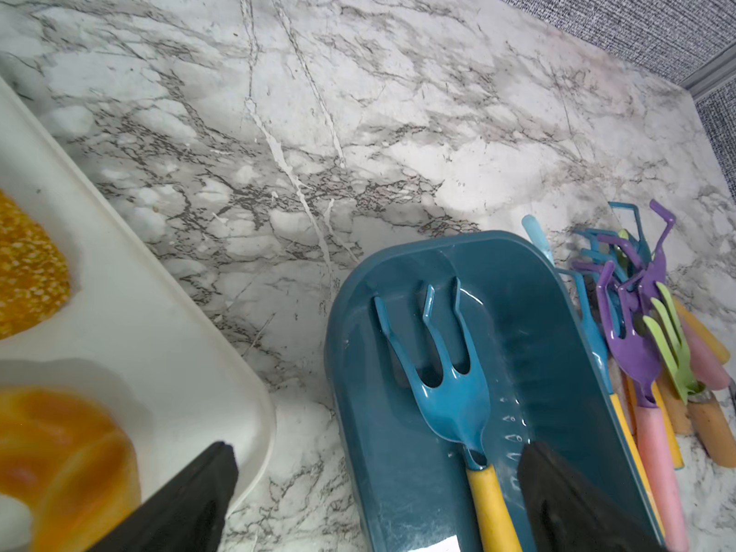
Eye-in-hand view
<question>I'd like to know the vertical offset, gripper frame, from my fingers' line to the seeded bread roll at (14, 294). (in cm) Format: JSON Count up as positive.</question>
<answer>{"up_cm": 2.6}</answer>
<question>The gripper must shift which way to line up with the white tray at (130, 346), left or right? Format: JSON</question>
<answer>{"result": "left"}</answer>
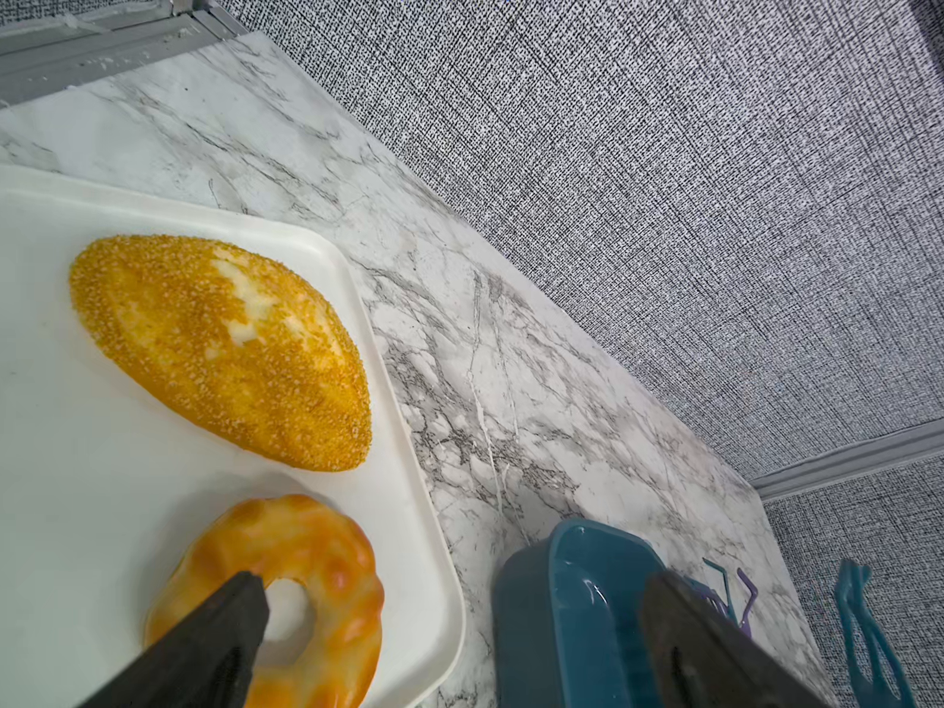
<question>I'd like to know the vertical offset, gripper frame, from my fingers' line to the seeded bread roll at (206, 320). (in cm) Format: JSON Use signs: + is up.</question>
<answer>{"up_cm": 1.9}</answer>
<question>The gripper must shift which way to line up with the dark teal storage box at (551, 581), left or right? Format: JSON</question>
<answer>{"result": "right"}</answer>
